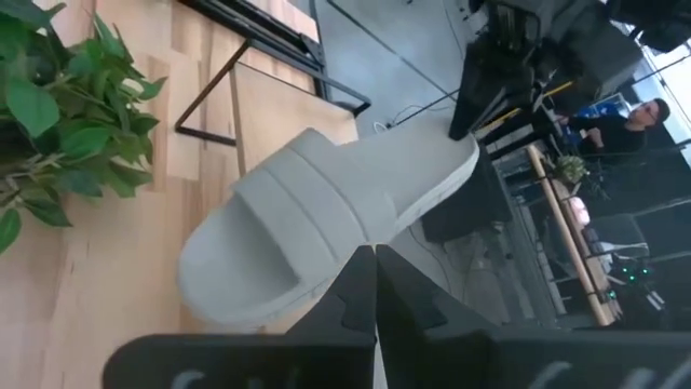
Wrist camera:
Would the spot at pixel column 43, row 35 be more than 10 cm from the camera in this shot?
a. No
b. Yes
b.

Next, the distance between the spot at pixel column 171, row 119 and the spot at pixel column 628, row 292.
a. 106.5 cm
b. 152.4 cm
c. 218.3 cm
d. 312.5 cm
d.

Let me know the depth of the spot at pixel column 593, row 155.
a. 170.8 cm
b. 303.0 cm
b.

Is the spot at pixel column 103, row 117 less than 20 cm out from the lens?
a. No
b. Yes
a.

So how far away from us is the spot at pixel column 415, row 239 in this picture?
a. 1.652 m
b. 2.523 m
b.

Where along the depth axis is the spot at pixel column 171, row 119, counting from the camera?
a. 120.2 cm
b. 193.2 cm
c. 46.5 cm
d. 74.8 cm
c.

